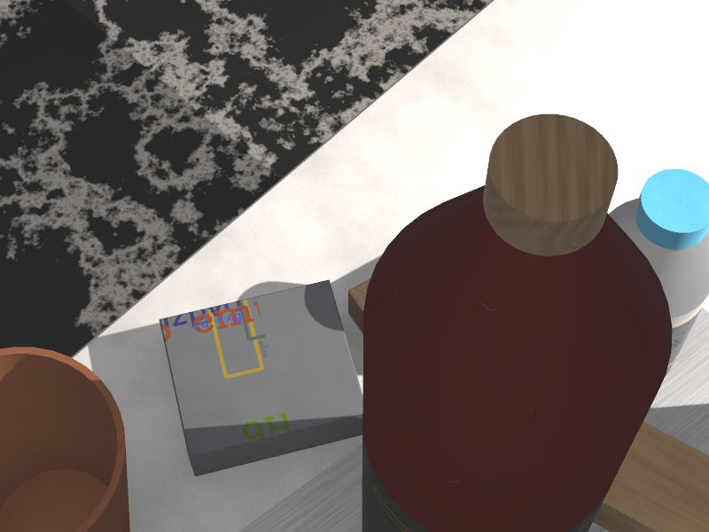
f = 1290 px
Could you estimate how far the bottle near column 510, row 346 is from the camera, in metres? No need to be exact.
Approximately 0.33 meters
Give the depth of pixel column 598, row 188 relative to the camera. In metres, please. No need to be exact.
Approximately 0.30 meters
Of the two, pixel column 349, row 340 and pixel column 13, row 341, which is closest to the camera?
Pixel column 349, row 340
